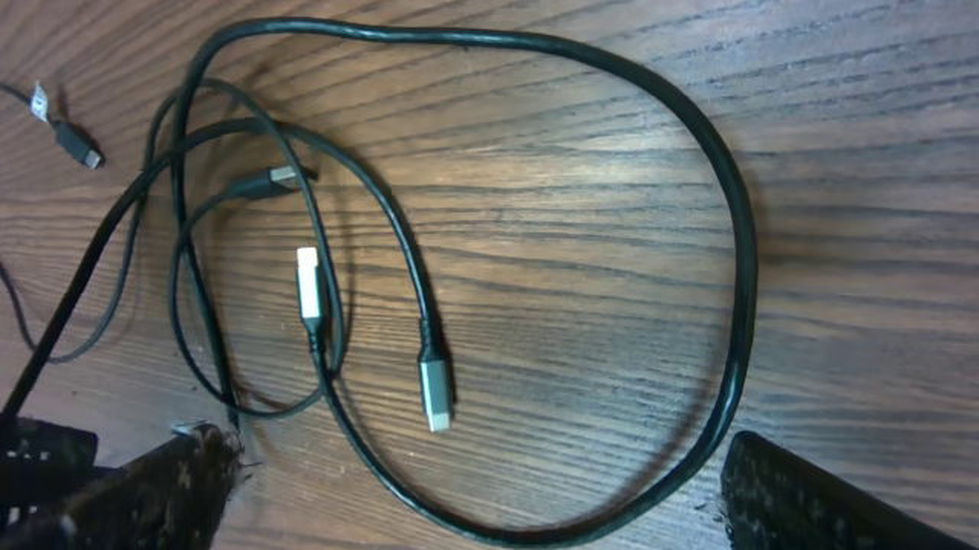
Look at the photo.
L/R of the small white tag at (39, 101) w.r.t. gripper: left
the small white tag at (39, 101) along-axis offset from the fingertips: 7.5 inches
